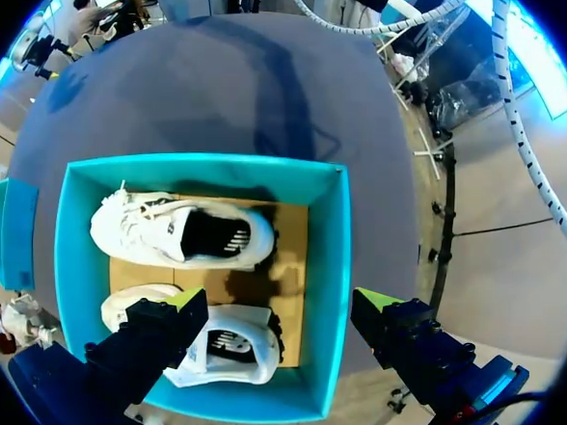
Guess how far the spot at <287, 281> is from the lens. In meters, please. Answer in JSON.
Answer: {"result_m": 0.303}
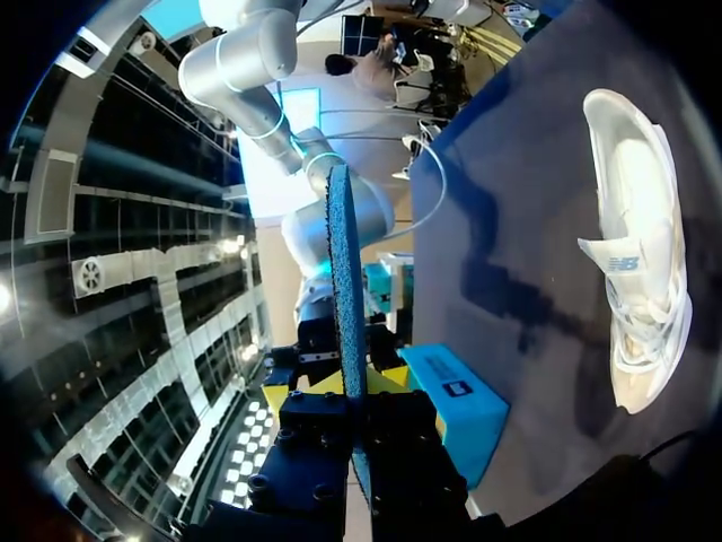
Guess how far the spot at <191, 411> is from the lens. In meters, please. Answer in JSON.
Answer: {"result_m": 3.409}
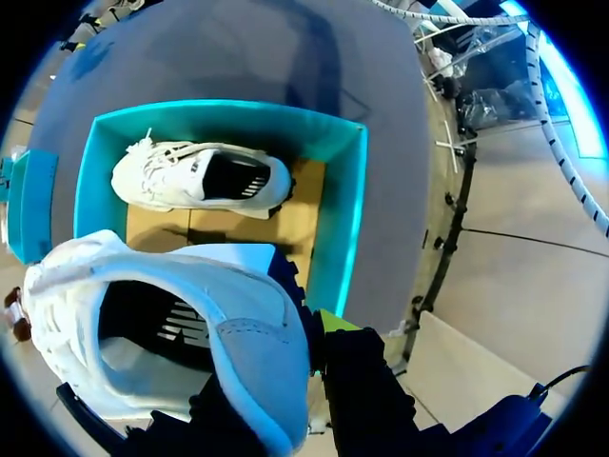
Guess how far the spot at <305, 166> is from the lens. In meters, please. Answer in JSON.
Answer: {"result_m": 0.317}
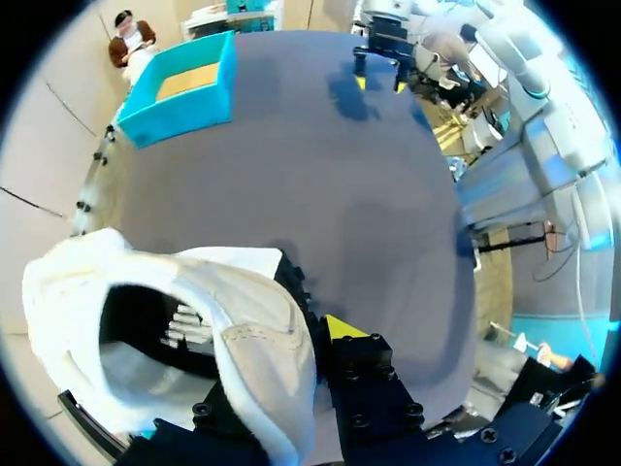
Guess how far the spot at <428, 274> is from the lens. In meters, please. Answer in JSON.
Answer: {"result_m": 0.446}
